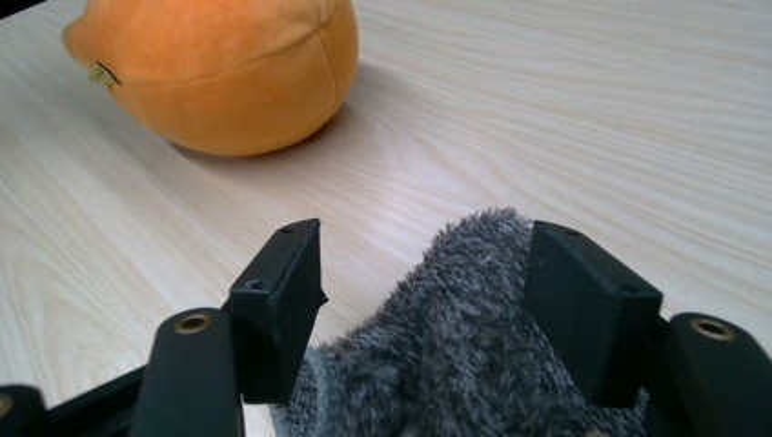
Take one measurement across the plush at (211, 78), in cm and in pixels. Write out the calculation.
True size ≈ 12.6 cm
Opposite edges: (91, 78), (352, 78)
Size in pixels = 352 - 91 = 261 px
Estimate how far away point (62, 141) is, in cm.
27.5
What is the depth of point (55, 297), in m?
0.19
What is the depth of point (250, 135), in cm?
19.8
